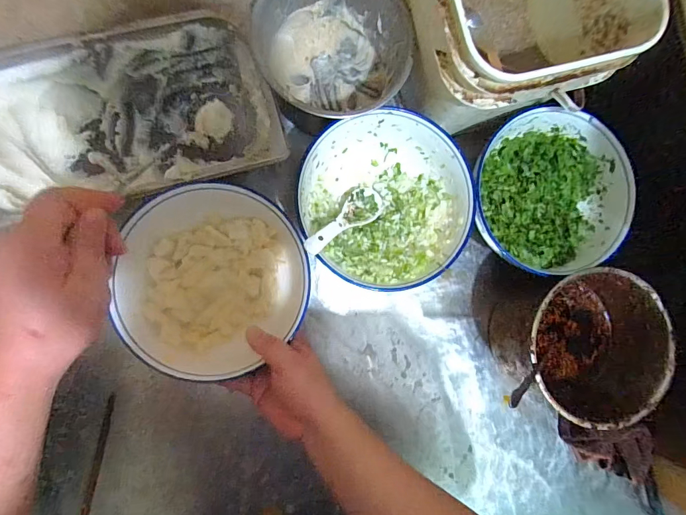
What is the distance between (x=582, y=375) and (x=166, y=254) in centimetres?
54.0

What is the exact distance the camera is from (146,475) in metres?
0.48

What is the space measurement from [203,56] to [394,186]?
0.916 feet

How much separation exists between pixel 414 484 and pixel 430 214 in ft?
0.96

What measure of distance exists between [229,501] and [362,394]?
214 millimetres

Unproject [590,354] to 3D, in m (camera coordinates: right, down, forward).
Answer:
(0.325, 0.126, 0.516)

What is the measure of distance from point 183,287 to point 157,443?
20.6 centimetres

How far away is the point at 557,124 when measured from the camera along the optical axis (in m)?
0.49

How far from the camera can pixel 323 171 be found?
1.545ft

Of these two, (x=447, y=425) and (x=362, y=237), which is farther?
(x=447, y=425)

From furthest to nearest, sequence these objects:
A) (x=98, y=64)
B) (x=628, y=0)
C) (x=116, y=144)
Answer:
(x=116, y=144) > (x=98, y=64) > (x=628, y=0)

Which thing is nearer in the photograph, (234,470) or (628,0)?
(628,0)

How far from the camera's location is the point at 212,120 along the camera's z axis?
424 mm

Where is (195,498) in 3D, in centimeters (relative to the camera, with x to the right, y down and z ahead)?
(-18.7, 30.3, 49.7)

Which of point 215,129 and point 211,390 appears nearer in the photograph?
point 215,129

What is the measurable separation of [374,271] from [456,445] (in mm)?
279

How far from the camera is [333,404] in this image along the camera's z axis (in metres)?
0.39

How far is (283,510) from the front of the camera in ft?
1.64

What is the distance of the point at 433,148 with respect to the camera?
0.47 meters

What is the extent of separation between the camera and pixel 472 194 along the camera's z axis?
17.56 inches

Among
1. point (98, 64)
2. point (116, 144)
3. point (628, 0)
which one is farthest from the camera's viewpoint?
point (116, 144)

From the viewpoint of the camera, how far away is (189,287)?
441mm

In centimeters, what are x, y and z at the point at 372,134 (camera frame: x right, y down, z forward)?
(3.5, -14.8, 47.2)
